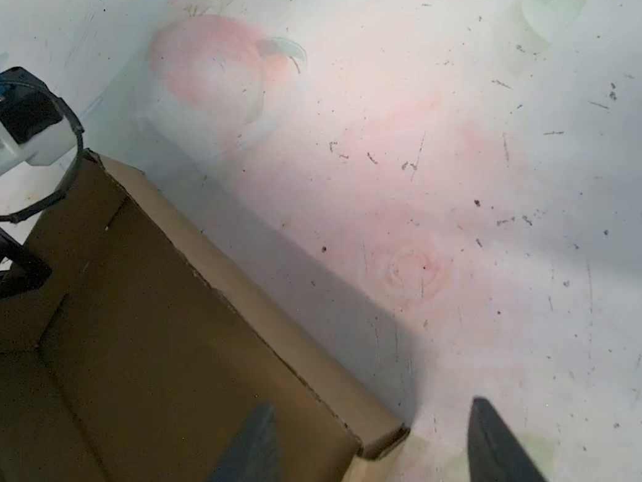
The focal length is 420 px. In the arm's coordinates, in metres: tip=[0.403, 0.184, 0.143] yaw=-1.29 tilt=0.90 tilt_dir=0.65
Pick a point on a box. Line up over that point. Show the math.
Box: at (73, 432)
Going straight down, the gripper lands at: (471, 381)
Error right in the image ≈ -0.276 m
Error up in the image ≈ -0.036 m
Image right, in the arm's axes = (cos(yaw), sin(yaw)) = (cos(-1.29), sin(-1.29)) = (0.277, -0.961)
Image up, in the arm's axes = (-sin(yaw), cos(yaw)) = (0.961, 0.277)
Move = error right × image right + error up × image up = -0.276 × (0.277, -0.961) + (-0.036) × (0.961, 0.277) = (-0.111, 0.255) m
Goal = tip + move = (0.403, 0.184) + (-0.111, 0.255) = (0.292, 0.439) m
Length of the move = √((-0.111)² + 0.255²) = 0.278 m
Already lined up (within 0.02 m)? 0.278 ≥ 0.02, so no
